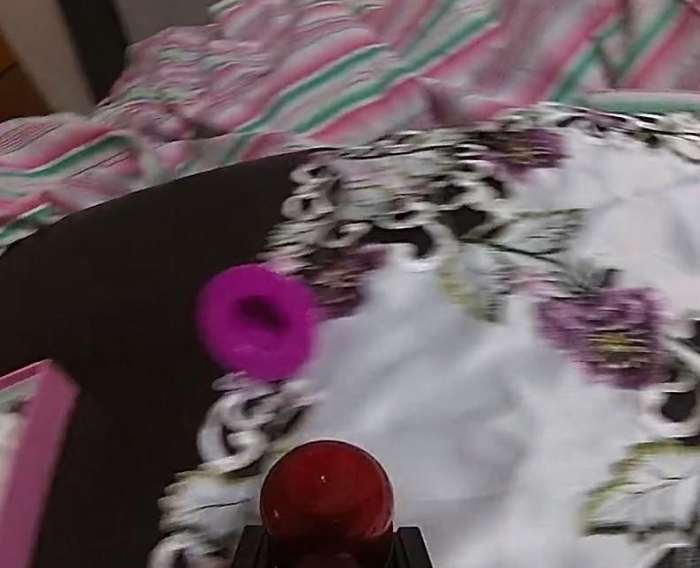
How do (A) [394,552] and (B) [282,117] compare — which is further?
(B) [282,117]

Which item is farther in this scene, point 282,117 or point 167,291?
point 282,117

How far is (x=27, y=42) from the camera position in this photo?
1194mm

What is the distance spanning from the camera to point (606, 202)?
279 millimetres

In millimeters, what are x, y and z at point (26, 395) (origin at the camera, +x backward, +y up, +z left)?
(-290, -61, 201)

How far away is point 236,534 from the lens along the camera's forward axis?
7.75 inches

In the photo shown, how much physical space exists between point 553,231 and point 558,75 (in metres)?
0.319

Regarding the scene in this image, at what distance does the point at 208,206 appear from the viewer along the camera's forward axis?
409 mm

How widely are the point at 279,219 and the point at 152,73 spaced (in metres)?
0.637

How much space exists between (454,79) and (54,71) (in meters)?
1.212

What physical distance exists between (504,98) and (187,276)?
1.239ft

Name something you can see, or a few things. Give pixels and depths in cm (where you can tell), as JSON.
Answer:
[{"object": "dark red cylinder", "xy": [329, 503], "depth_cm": 10.3}, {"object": "purple ring", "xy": [256, 318]}, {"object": "floral cloth", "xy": [598, 454], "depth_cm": 17.8}]

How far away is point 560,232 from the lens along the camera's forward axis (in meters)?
0.269

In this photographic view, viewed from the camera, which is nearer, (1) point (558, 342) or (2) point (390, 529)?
(2) point (390, 529)

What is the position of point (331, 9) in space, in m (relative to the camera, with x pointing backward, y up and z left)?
(-0.618, 0.348, 0.019)

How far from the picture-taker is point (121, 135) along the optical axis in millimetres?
549

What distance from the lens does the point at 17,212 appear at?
526mm

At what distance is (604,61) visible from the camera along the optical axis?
18.86 inches
